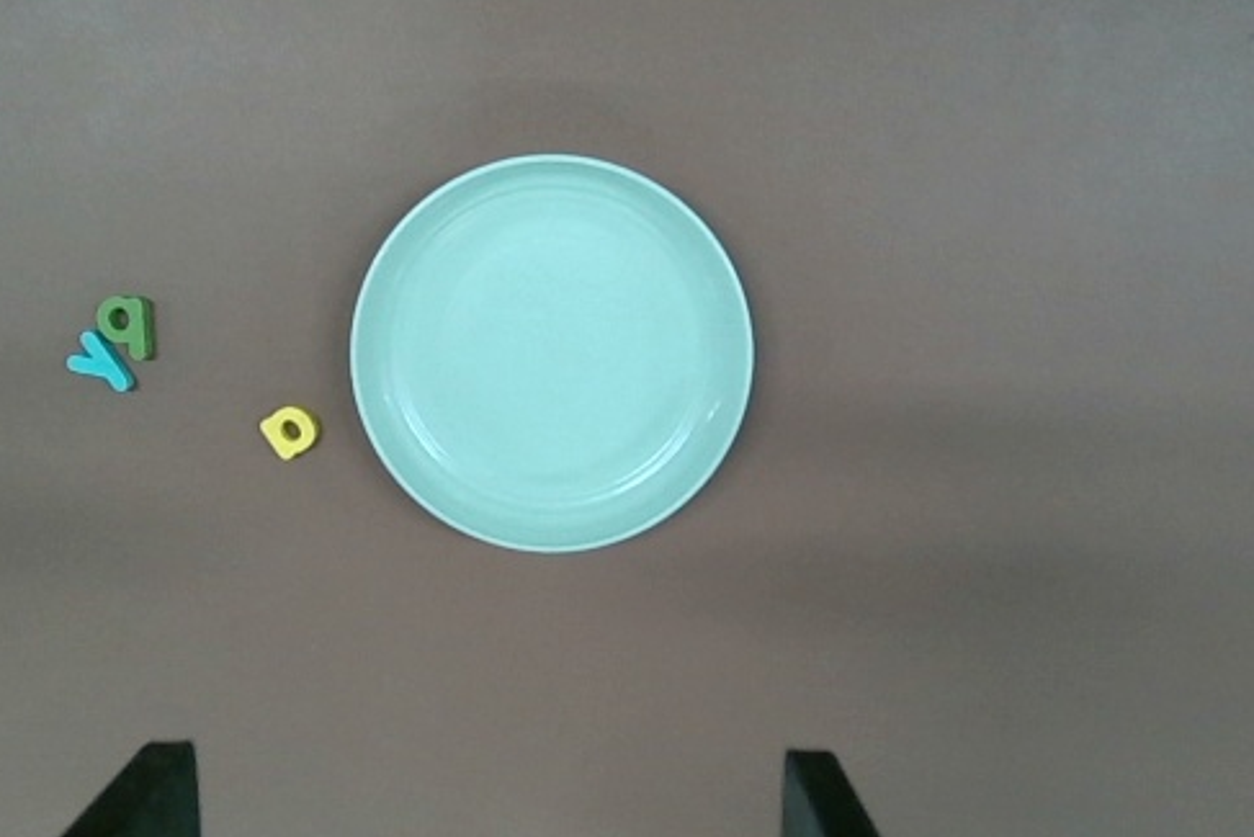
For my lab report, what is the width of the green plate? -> ~0.200 m.
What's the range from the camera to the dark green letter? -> ~0.510 m.
